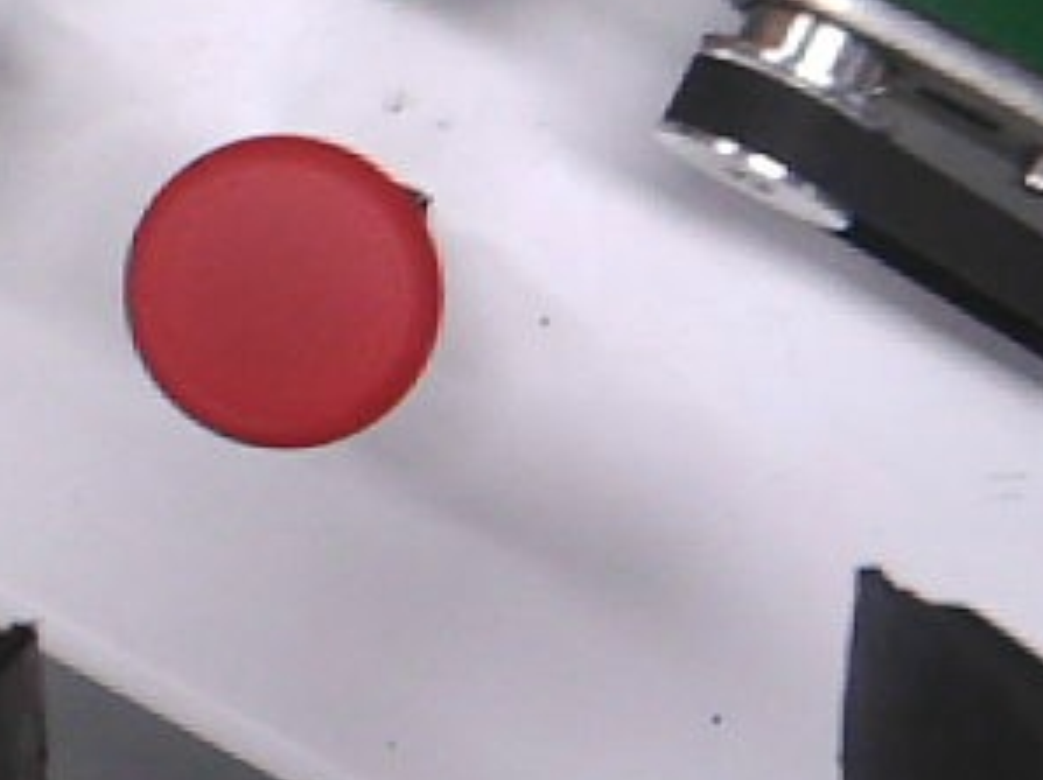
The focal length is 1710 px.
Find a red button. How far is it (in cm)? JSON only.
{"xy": [288, 292], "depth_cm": 20.6}
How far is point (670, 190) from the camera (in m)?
0.281
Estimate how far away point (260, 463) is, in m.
0.281
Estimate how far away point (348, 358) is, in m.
0.207
